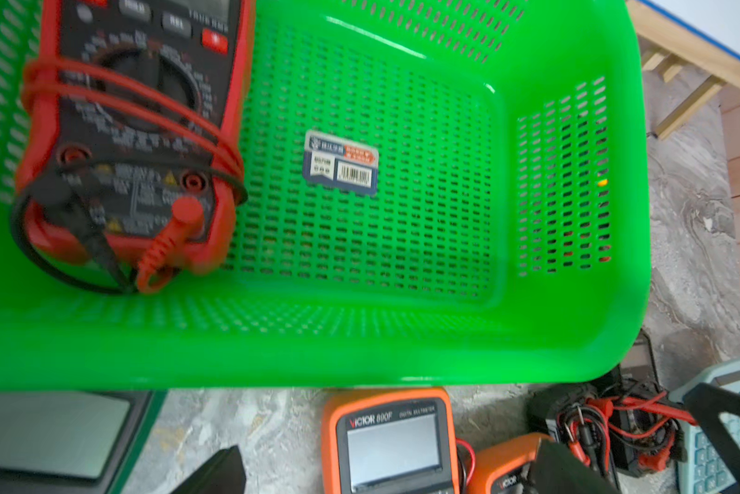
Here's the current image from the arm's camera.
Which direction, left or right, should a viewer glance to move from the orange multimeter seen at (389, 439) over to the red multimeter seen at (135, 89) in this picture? Left.
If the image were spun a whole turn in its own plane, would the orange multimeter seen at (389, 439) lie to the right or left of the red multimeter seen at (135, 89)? Right.
